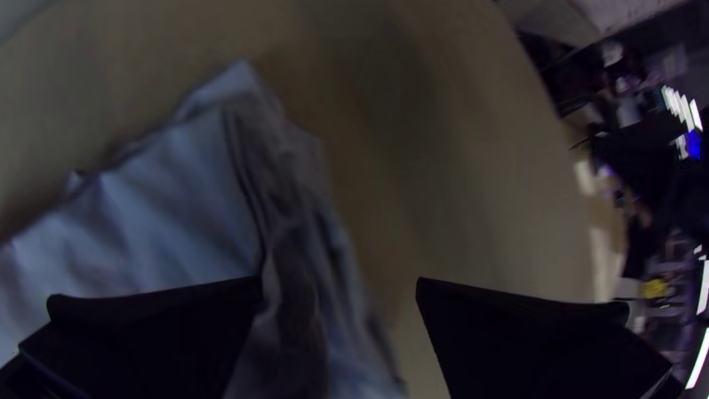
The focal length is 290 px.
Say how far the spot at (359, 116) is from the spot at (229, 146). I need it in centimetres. 12.3 cm
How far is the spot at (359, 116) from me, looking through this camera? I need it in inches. 9.7 in
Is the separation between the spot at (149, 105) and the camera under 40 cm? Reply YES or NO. YES
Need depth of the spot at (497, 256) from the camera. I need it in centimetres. 28.6 cm
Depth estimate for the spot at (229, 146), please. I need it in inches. 6.3 in
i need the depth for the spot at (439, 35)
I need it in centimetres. 32.2 cm
